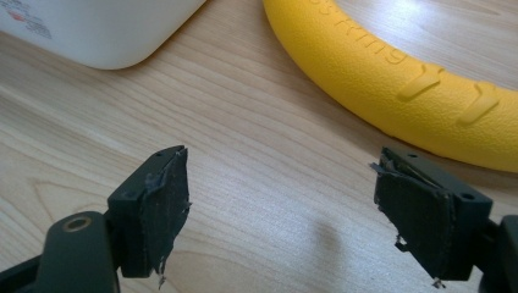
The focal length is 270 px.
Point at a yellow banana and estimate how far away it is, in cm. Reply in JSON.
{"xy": [450, 112], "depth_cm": 12.2}
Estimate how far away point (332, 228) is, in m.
0.13
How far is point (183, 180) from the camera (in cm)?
9.1
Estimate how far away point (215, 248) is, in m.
0.12
